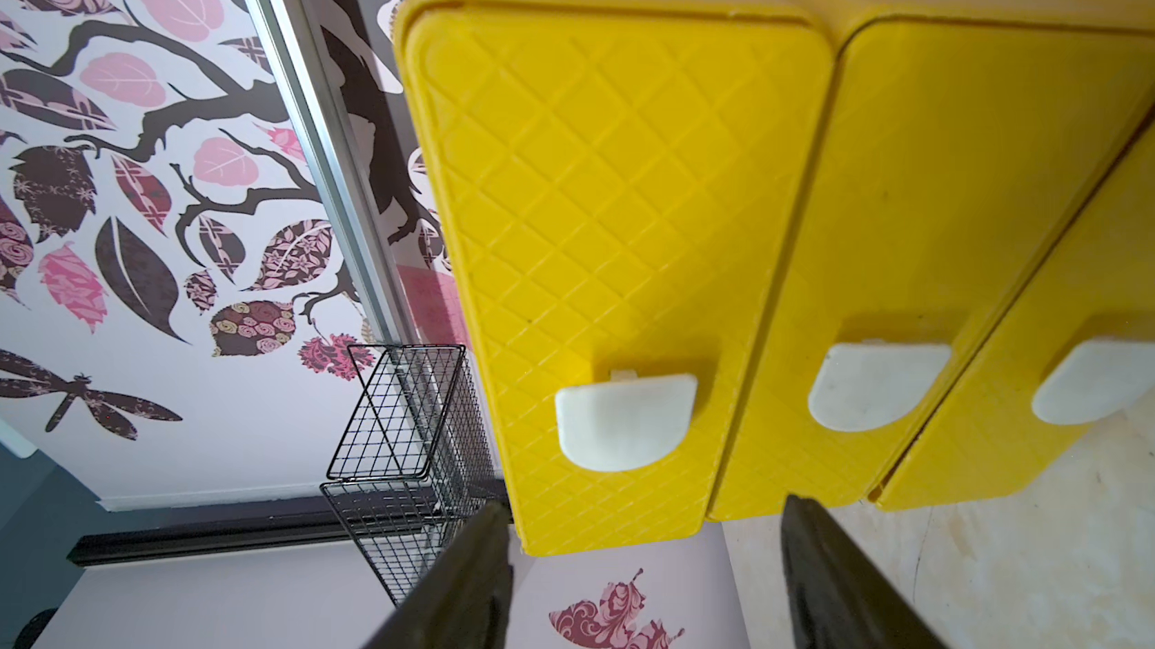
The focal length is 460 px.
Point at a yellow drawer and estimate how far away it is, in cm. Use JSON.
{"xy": [618, 76], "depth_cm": 7.7}
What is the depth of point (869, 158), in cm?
9.3
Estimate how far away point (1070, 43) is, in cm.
8.6
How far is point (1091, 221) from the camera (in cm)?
11.3
